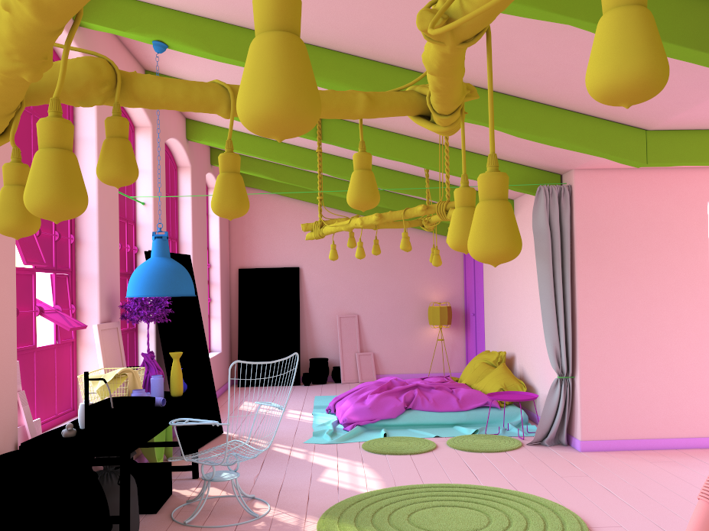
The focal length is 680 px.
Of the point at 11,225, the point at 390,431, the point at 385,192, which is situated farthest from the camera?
the point at 385,192

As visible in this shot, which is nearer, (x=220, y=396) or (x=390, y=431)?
(x=390, y=431)

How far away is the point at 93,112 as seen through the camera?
5783 mm

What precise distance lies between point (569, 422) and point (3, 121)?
680 centimetres

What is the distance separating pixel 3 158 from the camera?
410cm

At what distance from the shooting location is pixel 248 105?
0.78 m

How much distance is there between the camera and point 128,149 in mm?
1700

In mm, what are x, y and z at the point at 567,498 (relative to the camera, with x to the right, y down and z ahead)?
(1711, 1877, 5411)

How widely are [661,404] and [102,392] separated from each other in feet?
17.9

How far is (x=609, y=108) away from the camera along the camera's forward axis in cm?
512

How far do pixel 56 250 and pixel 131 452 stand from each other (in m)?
1.96

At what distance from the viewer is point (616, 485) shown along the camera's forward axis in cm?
573

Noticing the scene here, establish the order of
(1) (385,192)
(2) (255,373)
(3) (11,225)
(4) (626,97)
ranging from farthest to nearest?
(2) (255,373), (1) (385,192), (3) (11,225), (4) (626,97)

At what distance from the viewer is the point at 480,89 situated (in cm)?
536

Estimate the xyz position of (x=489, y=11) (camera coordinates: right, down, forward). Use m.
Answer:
(0.23, -0.44, 1.18)

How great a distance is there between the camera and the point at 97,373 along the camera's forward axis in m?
5.43

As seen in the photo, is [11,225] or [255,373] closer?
[11,225]

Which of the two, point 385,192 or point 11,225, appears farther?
point 385,192

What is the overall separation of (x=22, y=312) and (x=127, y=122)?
11.5 feet

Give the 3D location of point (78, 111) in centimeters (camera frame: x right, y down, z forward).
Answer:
(-234, -130, 578)

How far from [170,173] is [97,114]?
11.6 feet

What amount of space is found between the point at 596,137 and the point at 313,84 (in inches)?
198

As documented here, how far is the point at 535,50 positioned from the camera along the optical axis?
4432mm
